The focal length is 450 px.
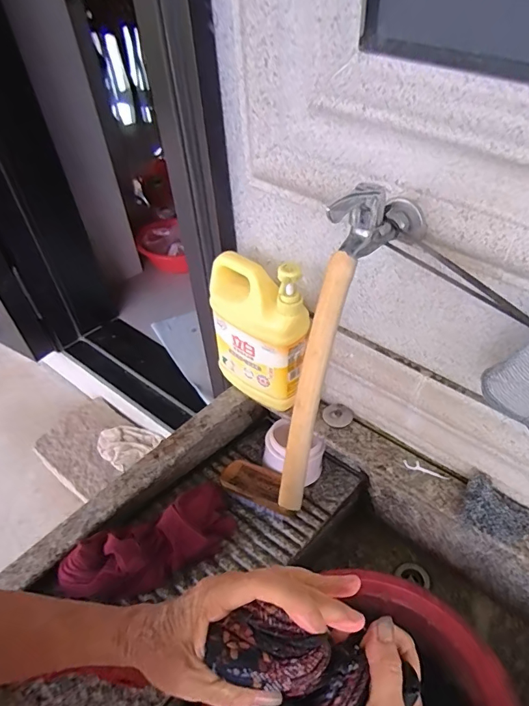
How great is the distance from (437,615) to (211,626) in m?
0.45

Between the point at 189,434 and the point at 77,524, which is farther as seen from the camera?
the point at 189,434

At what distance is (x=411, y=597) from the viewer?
1.845 ft

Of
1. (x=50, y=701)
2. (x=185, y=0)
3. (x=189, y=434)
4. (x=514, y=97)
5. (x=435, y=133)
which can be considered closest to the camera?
(x=514, y=97)

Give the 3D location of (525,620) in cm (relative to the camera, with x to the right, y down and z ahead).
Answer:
(41.1, 42.1, 61.0)

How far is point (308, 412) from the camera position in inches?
16.29

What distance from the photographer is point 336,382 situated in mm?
678

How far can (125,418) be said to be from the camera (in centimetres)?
152.9

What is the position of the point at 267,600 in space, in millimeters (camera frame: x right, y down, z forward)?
(2, 142, 239)

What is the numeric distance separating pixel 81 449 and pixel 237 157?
1.17 meters

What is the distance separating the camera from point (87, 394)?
1.65 m

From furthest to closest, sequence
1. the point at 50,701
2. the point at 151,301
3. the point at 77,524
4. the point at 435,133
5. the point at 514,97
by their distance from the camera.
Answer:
1. the point at 151,301
2. the point at 77,524
3. the point at 50,701
4. the point at 435,133
5. the point at 514,97

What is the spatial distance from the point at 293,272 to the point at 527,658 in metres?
0.66

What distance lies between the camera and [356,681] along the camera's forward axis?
9.84 inches

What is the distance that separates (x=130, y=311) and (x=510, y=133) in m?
1.63

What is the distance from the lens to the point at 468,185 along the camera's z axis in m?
0.41

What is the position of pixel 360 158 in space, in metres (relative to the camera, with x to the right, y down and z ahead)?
(0.098, -0.187, 0.463)

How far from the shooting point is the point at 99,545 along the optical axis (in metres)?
0.54

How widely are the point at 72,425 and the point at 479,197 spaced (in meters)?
1.46

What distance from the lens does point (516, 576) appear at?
59.0cm

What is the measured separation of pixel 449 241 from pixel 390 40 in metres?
0.17

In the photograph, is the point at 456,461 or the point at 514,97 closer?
the point at 514,97

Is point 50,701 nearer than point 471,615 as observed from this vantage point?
Yes
